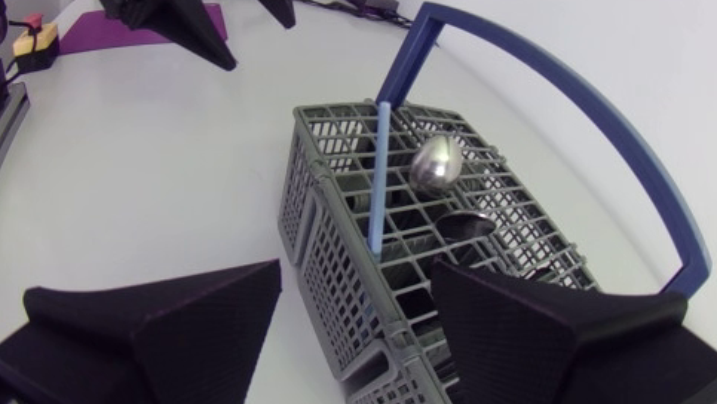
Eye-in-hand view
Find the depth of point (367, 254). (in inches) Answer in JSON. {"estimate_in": 6.0}
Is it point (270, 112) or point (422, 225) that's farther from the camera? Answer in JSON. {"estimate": "point (270, 112)"}
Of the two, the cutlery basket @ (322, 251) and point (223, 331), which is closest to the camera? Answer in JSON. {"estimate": "point (223, 331)"}
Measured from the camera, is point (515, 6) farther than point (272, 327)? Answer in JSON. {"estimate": true}
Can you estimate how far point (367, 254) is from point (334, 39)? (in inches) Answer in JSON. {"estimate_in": 24.4}
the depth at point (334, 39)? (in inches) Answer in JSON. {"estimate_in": 25.6}
